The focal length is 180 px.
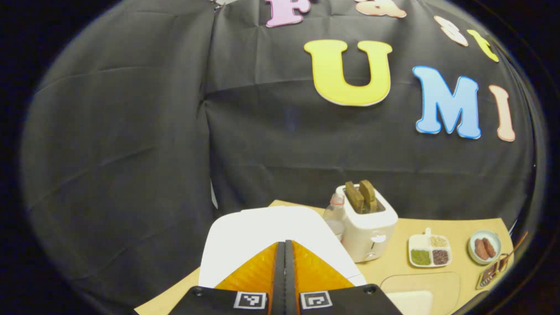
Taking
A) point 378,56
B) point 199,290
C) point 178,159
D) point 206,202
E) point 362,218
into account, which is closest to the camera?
point 199,290

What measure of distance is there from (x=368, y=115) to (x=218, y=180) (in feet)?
2.715

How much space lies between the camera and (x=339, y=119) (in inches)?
25.76

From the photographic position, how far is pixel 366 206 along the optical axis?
0.435 meters

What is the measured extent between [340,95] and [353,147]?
0.797 feet

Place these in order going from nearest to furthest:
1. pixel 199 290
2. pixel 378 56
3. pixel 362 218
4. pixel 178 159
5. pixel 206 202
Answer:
pixel 199 290
pixel 362 218
pixel 378 56
pixel 178 159
pixel 206 202

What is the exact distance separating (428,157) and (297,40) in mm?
790

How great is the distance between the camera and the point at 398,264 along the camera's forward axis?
0.340 meters

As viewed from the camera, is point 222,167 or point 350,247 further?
point 222,167

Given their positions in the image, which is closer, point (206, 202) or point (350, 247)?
point (350, 247)

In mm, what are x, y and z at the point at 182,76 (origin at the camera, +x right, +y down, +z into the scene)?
(-459, -442, 665)

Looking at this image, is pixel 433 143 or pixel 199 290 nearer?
pixel 199 290

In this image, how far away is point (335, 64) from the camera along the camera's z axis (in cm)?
58.6

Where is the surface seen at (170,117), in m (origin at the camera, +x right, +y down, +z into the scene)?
(-0.482, -0.207, 0.657)

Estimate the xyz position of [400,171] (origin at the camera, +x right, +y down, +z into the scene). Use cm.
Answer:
(50.1, 5.8, 61.2)

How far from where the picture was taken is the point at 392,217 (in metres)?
0.359

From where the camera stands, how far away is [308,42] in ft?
1.965

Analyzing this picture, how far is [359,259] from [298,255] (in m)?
0.433

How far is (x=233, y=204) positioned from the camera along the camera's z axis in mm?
954

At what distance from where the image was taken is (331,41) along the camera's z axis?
1.841 ft

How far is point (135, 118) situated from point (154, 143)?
0.153m

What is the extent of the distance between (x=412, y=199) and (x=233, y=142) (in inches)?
35.51

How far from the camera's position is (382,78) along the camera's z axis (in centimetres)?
53.5
